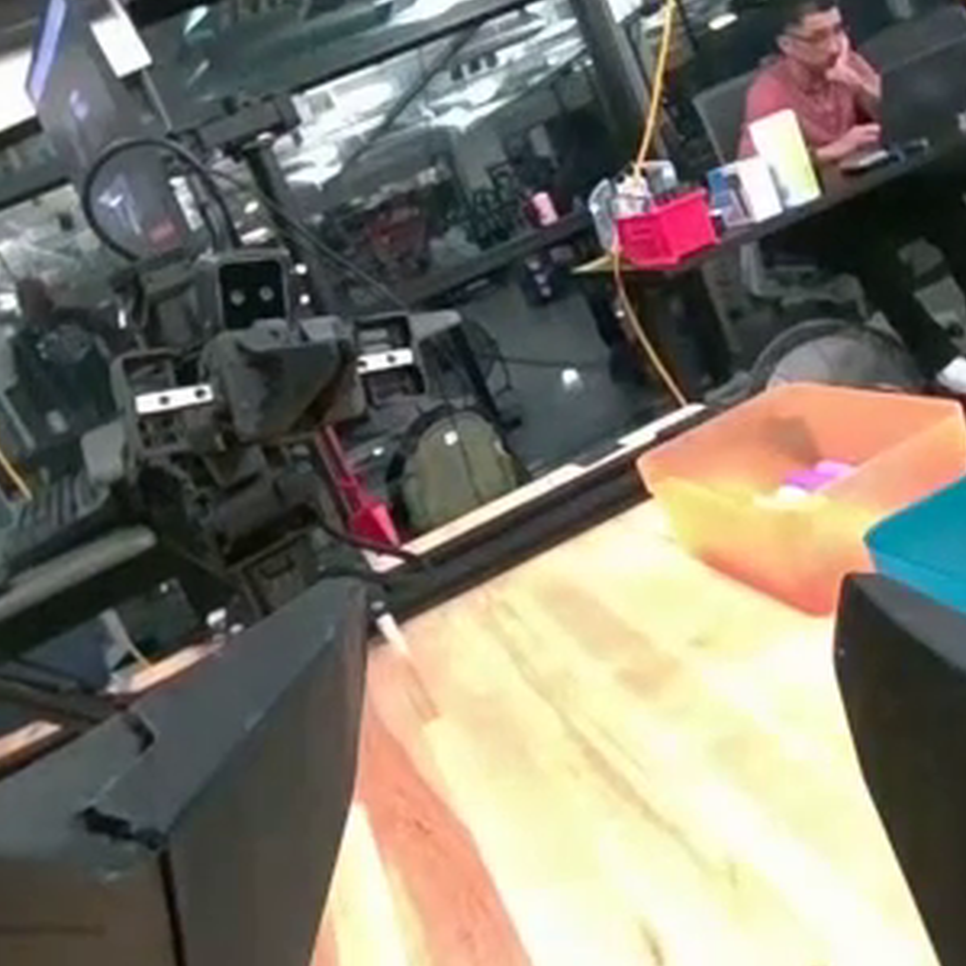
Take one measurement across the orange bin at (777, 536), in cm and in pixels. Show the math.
True size ≈ 14.3 cm
Opposite edges: (709, 565), (872, 391)
Size in pixels = sqrt((872 - 709)^2 + (565 - 391)^2) = 238 px
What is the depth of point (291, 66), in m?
3.642
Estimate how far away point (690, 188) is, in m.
2.469
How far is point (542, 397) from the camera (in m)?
3.903
